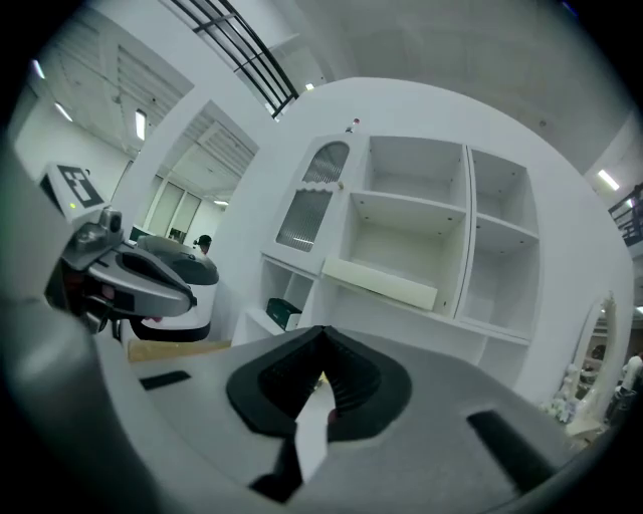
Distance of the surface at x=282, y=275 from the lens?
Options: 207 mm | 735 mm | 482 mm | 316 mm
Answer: 735 mm
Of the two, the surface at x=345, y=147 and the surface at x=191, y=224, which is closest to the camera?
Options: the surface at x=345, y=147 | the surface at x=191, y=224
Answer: the surface at x=345, y=147
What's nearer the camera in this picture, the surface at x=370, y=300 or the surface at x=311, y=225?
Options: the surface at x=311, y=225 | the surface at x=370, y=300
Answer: the surface at x=311, y=225
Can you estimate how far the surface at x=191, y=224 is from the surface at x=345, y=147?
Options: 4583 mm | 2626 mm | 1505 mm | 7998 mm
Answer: 7998 mm
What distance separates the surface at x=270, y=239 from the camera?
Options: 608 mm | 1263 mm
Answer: 608 mm
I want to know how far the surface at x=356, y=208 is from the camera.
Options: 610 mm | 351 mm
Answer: 610 mm
